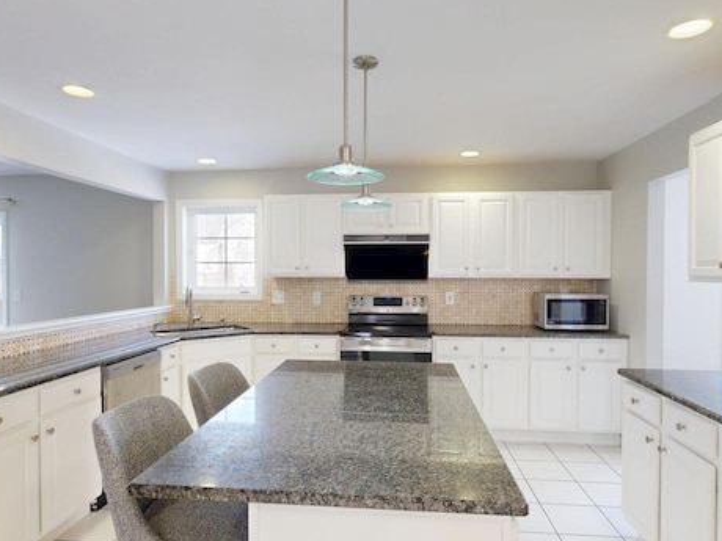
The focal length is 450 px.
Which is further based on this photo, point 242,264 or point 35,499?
point 242,264

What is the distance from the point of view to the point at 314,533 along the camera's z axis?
103cm

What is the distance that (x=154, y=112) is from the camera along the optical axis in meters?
2.78

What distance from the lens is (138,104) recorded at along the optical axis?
2.65 m

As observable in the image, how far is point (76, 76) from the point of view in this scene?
7.43 feet

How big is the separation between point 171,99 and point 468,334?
2.73 metres

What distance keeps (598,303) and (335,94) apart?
2824mm

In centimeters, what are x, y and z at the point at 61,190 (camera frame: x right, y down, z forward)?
(-301, -80, 451)

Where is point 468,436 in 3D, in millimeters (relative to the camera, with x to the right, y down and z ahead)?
(326, 505, 1364)

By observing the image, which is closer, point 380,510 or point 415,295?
point 380,510

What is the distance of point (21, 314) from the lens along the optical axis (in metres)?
4.55

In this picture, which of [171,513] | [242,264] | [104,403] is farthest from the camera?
[242,264]

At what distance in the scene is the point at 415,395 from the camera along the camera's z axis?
1.84 meters

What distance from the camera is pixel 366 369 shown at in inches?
91.3

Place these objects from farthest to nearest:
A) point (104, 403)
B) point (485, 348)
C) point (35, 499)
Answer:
point (485, 348)
point (104, 403)
point (35, 499)

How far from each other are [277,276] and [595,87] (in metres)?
2.93

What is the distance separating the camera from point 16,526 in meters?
2.05

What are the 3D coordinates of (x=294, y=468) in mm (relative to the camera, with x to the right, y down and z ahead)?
(-170, 503, 1138)

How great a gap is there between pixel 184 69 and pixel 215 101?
40 cm

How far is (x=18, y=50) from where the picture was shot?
78.9 inches

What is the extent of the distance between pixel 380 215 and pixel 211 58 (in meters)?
2.18

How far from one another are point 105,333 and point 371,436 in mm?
2951

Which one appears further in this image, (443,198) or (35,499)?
(443,198)
